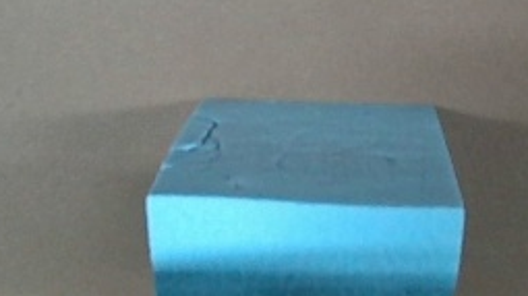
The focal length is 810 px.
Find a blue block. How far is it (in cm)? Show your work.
Position in the image: (303, 282)
Endpoints: (153, 282), (453, 292)
Size in the image = √((453 - 153)² + (292 - 282)²) = 300 px
Actual size ≈ 5.4 cm
Depth = focal length × actual size / size in the image = 810 × 5.4 / 300 = 14.6 cm
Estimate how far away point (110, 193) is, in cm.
20.9
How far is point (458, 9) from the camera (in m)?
0.198
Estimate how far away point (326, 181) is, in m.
0.150
